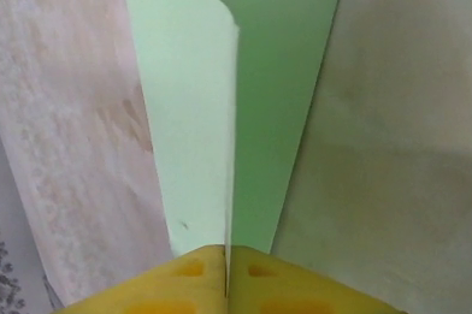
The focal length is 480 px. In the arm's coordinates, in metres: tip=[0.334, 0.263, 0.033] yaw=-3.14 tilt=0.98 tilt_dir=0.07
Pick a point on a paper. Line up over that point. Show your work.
Paper: at (257, 87)
Spot straight below the gripper: (307, 224)
Error right in the picture ≈ -0.008 m
Error up in the picture ≈ 0.033 m
Picture right, in the arm's axes = (cos(yaw), sin(yaw)) = (cos(-3.14), sin(-3.14)) = (-1.000, -0.002)
Picture up, in the arm's axes = (-sin(yaw), cos(yaw)) = (0.002, -1.000)
Move = error right × picture right + error up × picture up = -0.008 × (-1.000, -0.002) + 0.033 × (0.002, -1.000) = (0.008, -0.033) m
Goal = tip + move = (0.334, 0.263) + (0.008, -0.033) = (0.342, 0.230) m
Distance to move = √(0.008² + (-0.033)²) = 0.034 m
Lined up before moving (within 0.02 m)? 0.034 ≥ 0.02, so no
